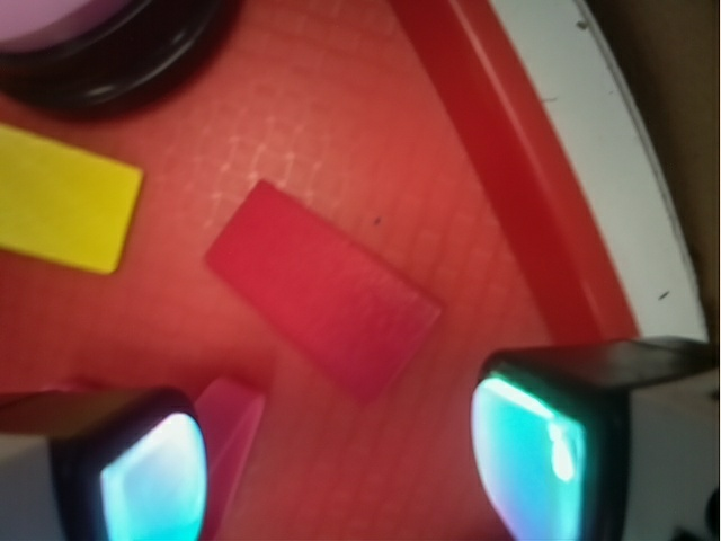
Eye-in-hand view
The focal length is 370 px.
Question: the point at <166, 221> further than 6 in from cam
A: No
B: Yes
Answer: A

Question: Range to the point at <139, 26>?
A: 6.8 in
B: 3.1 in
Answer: B

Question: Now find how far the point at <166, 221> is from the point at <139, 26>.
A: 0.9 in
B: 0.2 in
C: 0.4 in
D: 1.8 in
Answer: D

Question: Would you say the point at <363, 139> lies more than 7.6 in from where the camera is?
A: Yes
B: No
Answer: B

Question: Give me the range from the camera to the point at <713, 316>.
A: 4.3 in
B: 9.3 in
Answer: A

